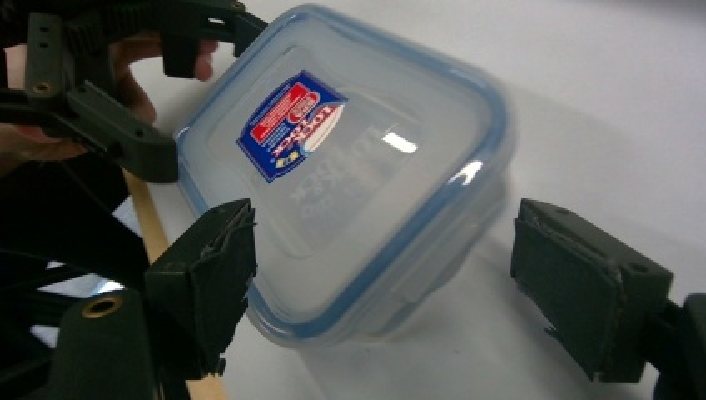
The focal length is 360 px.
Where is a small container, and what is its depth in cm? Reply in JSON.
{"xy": [347, 129], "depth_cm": 10.9}
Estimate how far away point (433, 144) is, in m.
0.09
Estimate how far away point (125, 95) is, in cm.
20.0
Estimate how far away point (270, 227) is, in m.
0.11
